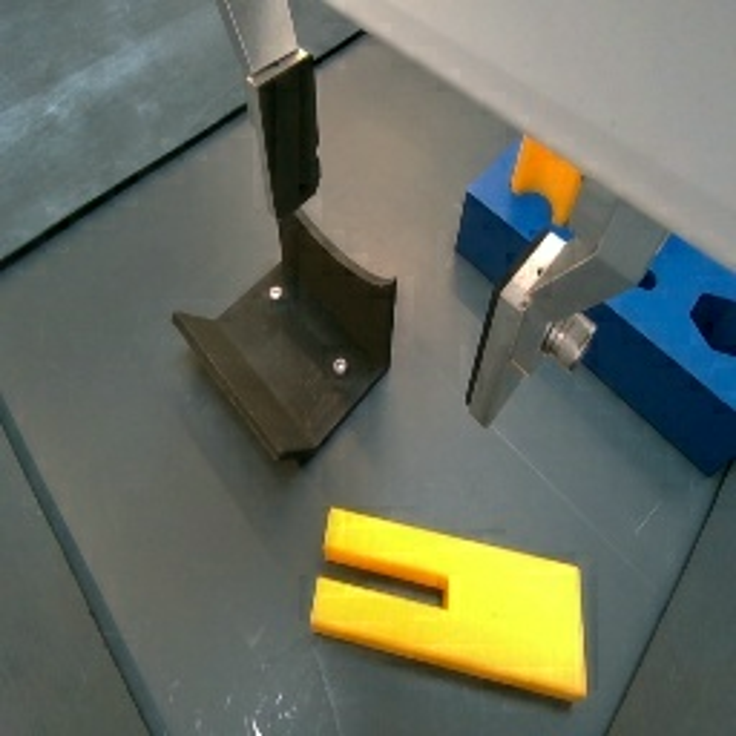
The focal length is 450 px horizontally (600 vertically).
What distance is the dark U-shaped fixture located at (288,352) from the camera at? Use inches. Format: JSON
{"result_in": 13.4}

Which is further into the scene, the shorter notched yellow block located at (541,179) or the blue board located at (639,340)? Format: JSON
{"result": "shorter notched yellow block"}

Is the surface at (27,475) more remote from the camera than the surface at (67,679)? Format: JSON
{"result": true}

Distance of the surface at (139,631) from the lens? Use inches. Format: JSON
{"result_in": 10.4}

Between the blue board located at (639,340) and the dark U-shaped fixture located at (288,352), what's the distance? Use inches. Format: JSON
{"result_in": 9.7}

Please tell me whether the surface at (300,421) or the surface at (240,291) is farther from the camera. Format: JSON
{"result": "surface at (240,291)"}

